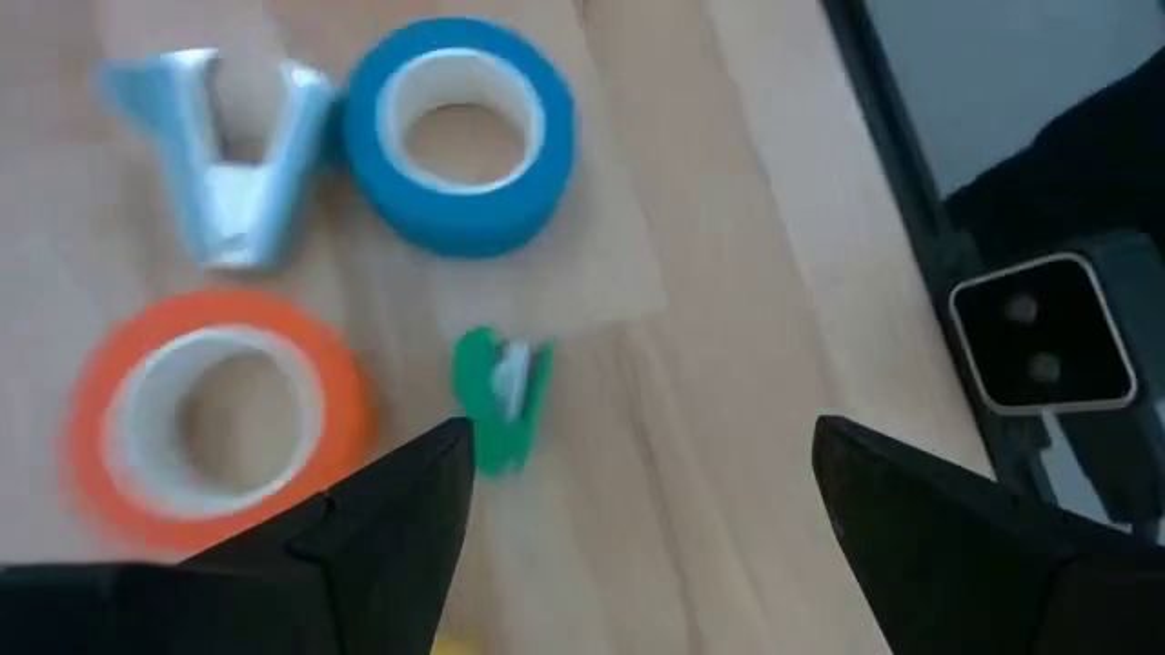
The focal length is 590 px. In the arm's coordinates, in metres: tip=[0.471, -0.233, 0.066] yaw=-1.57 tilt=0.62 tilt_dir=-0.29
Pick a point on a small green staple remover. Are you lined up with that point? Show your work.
Small green staple remover: at (501, 401)
Where the gripper would land if lowered straight down: (582, 450)
Error right in the picture ≈ -0.023 m
Error up in the picture ≈ 0.012 m
Picture right, in the arm's axes = (cos(yaw), sin(yaw)) = (cos(-1.57), sin(-1.57)) = (0.001, -1.000)
Picture up, in the arm's axes = (-sin(yaw), cos(yaw)) = (1.000, 0.001)
Move = error right · picture right + error up · picture up = -0.023 · (0.001, -1.000) + 0.012 · (1.000, 0.001) = (0.012, 0.023) m
Target = tip + move = (0.471, -0.233) + (0.012, 0.023) = (0.483, -0.210) m
Length of the move = √(0.012² + 0.023²) = 0.026 m
Lined up (within 0.02 m)? 0.026 ≥ 0.02, so no
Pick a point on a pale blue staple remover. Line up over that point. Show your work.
Pale blue staple remover: at (232, 195)
Where the gripper would land if lowered straight down: (582, 450)
Error right in the picture ≈ -0.093 m
Error up in the picture ≈ 0.062 m
Picture right, in the arm's axes = (cos(yaw), sin(yaw)) = (cos(-1.57), sin(-1.57)) = (0.001, -1.000)
Picture up, in the arm's axes = (-sin(yaw), cos(yaw)) = (1.000, 0.001)
Move = error right · picture right + error up · picture up = -0.093 · (0.001, -1.000) + 0.062 · (1.000, 0.001) = (0.062, 0.093) m
Target = tip + move = (0.471, -0.233) + (0.062, 0.093) = (0.533, -0.140) m
Length of the move = √(0.062² + 0.093²) = 0.112 m
Lined up already (within 0.02 m)? 0.112 ≥ 0.02, so no
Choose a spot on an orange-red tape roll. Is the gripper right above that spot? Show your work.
Orange-red tape roll: at (219, 419)
Where the gripper would land if lowered straight down: (582, 450)
Error right in the picture ≈ -0.094 m
Error up in the picture ≈ 0.007 m
Picture right, in the arm's axes = (cos(yaw), sin(yaw)) = (cos(-1.57), sin(-1.57)) = (0.001, -1.000)
Picture up, in the arm's axes = (-sin(yaw), cos(yaw)) = (1.000, 0.001)
Move = error right · picture right + error up · picture up = -0.094 · (0.001, -1.000) + 0.007 · (1.000, 0.001) = (0.007, 0.094) m
Target = tip + move = (0.471, -0.233) + (0.007, 0.094) = (0.478, -0.139) m
Length of the move = √(0.007² + 0.094²) = 0.094 m
Lined up (within 0.02 m)? 0.094 ≥ 0.02, so no
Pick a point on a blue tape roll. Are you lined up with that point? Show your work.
Blue tape roll: at (459, 131)
Where the gripper would land if lowered straight down: (582, 450)
Error right in the picture ≈ -0.038 m
Error up in the picture ≈ 0.093 m
Picture right, in the arm's axes = (cos(yaw), sin(yaw)) = (cos(-1.57), sin(-1.57)) = (0.001, -1.000)
Picture up, in the arm's axes = (-sin(yaw), cos(yaw)) = (1.000, 0.001)
Move = error right · picture right + error up · picture up = -0.038 · (0.001, -1.000) + 0.093 · (1.000, 0.001) = (0.093, 0.038) m
Target = tip + move = (0.471, -0.233) + (0.093, 0.038) = (0.564, -0.195) m
Length of the move = √(0.093² + 0.038²) = 0.100 m
Lined up (within 0.02 m)? 0.100 ≥ 0.02, so no
